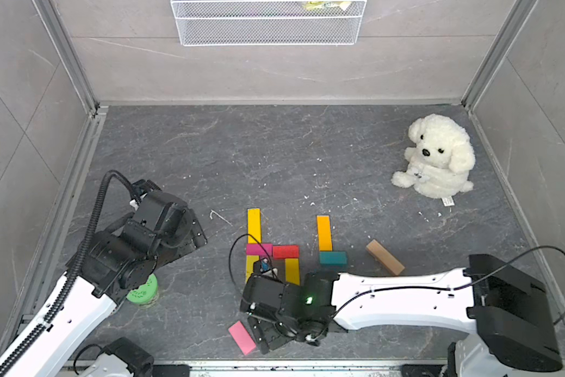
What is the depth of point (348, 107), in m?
1.225
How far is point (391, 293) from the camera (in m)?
0.504
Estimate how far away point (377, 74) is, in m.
1.186
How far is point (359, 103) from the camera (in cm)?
124.8
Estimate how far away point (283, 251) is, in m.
0.924
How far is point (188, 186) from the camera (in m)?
1.047
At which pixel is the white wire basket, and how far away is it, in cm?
(296, 8), 91.3 cm
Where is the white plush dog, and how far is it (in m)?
(440, 162), 0.910 m
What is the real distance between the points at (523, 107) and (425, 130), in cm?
32.5
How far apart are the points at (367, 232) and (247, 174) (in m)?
0.340
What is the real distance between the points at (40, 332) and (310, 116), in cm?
90.7
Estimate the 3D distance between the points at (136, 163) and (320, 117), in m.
0.551
